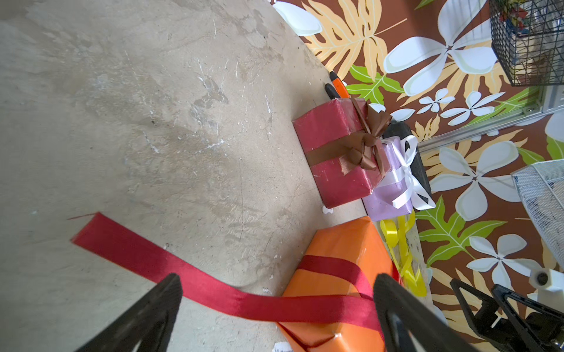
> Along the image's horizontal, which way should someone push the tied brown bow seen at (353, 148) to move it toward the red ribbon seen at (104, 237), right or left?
left
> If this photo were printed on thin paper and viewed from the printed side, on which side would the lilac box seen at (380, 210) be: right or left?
right
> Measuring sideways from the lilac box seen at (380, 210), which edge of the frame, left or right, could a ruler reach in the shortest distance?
right
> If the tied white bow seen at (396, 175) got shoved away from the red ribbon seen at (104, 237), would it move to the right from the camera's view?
yes
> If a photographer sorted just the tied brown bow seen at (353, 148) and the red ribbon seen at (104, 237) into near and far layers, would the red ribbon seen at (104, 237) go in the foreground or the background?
the foreground
